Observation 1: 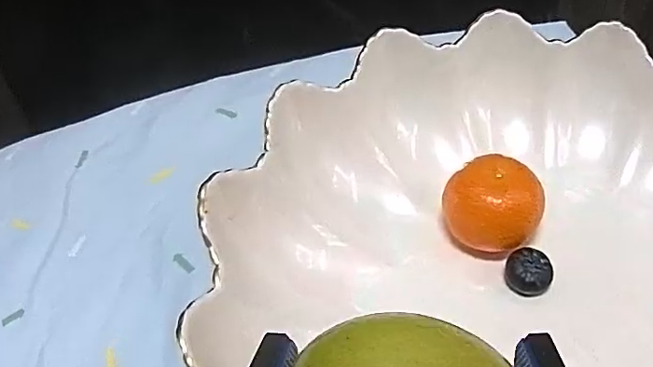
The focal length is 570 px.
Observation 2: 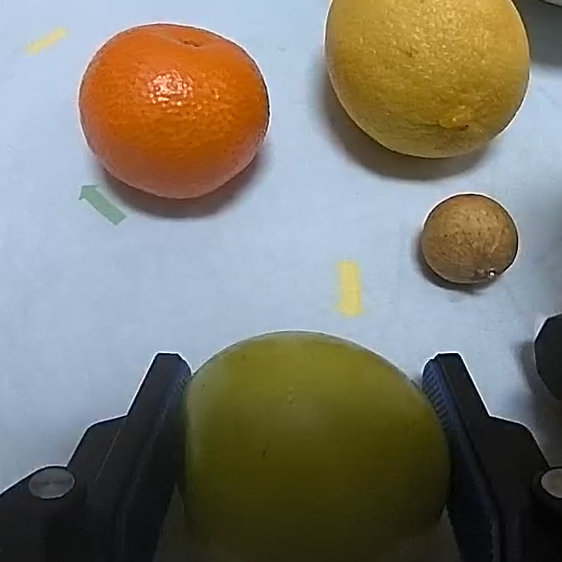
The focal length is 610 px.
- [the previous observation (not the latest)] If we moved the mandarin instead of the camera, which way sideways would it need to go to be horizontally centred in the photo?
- Left.
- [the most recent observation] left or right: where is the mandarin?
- Left.
